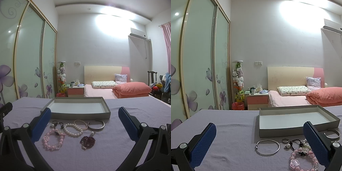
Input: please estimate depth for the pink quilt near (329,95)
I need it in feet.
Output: 3.9
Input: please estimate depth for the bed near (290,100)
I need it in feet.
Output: 5.6
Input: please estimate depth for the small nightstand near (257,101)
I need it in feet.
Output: 7.1
